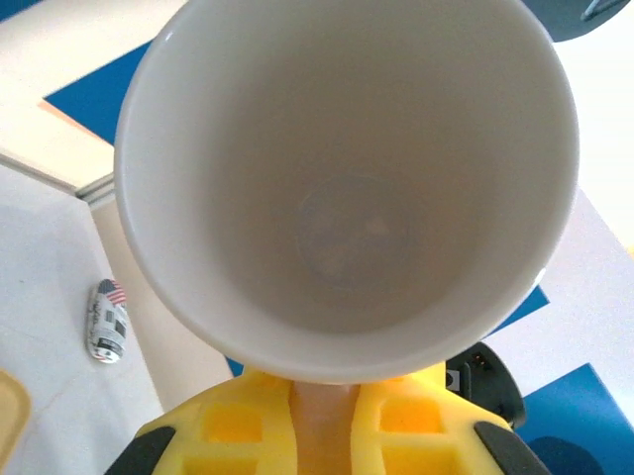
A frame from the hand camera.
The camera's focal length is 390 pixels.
Prompt: Distance from camera: which is greater, the point at column 395, row 45 or the point at column 41, row 321?
Response: the point at column 41, row 321

Prompt: How far back from the lens is the point at column 441, row 110? Give it in m.
Response: 0.093 meters

Prompt: is the point at column 482, row 273 further away than 0.04 meters from cam
Return a boolean.
Response: true

Prompt: Is the point at column 217, row 427 more than 0.036 meters from where the picture was taken? Return a boolean.
Response: true

Prompt: Estimate, in the real 3D scene, the distance from the point at column 509, row 213 to the point at column 120, row 140. Give it in m.
Response: 0.075 meters

Prompt: From the camera, how far is the point at column 509, row 213? Give it in m.
Response: 0.075 meters

Prompt: Estimate the distance between the camera and the point at column 120, row 140. Give it in m.
Response: 0.072 meters

